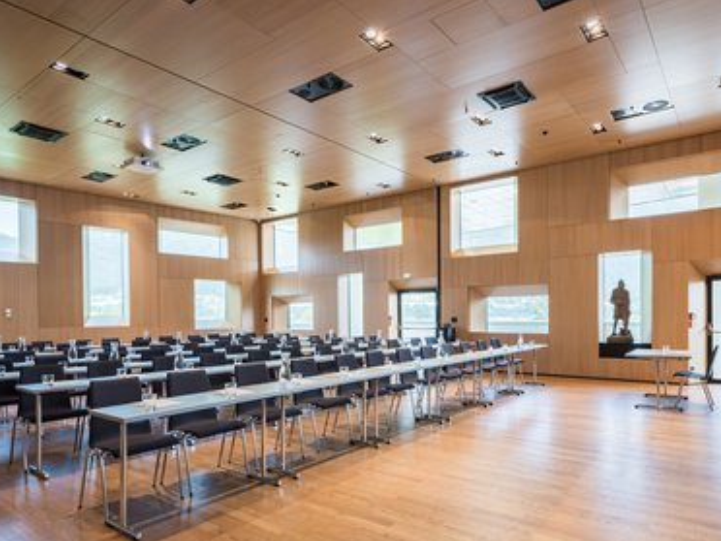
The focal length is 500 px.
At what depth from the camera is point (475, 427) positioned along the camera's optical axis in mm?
6301

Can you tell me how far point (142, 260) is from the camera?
15956 millimetres

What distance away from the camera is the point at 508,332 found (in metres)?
12.6

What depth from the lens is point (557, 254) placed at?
1141 cm

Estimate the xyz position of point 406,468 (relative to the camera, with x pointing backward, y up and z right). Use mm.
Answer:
(-4756, -1920, 457)

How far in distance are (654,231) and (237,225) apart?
13.4 m

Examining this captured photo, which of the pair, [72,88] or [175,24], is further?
[72,88]

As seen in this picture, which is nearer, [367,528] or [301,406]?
[367,528]

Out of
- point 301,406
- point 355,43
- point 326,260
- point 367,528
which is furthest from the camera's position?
point 326,260

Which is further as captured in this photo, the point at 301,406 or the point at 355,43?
the point at 355,43

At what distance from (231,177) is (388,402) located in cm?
765

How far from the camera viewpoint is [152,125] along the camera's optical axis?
31.7 feet

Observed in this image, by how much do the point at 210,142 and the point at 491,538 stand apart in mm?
9349

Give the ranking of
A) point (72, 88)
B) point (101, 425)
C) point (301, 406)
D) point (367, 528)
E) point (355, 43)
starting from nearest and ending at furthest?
point (367, 528), point (101, 425), point (301, 406), point (355, 43), point (72, 88)

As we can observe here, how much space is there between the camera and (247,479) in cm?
463

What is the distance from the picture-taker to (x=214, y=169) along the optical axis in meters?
12.6

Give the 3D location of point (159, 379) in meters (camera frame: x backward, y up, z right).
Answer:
(-6.33, -1.32, -2.37)

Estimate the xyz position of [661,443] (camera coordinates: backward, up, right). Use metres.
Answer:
(-5.21, -1.95, 3.41)

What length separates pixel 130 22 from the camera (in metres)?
6.27

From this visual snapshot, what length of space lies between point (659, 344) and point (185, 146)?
10586 millimetres

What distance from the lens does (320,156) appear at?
1137 cm

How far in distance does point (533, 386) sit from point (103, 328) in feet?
39.6

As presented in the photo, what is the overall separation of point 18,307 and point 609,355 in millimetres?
14491
